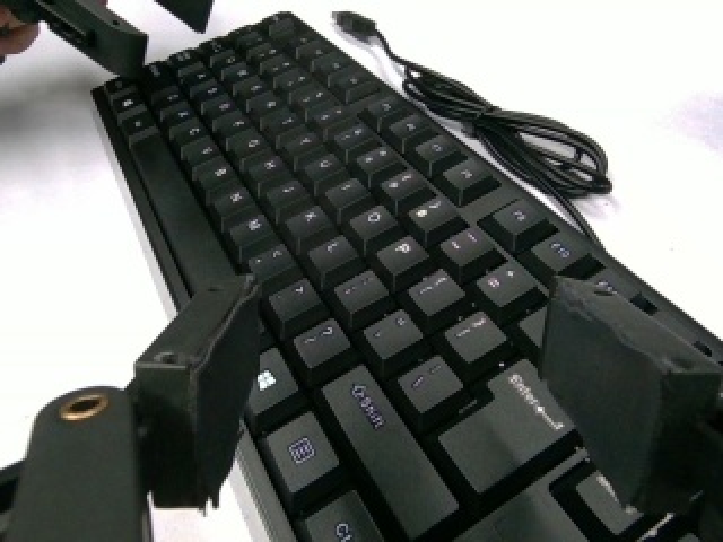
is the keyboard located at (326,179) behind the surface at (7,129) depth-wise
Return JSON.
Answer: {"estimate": false}
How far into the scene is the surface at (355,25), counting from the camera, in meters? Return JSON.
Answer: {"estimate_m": 0.305}
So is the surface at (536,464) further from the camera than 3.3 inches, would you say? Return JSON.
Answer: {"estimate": true}
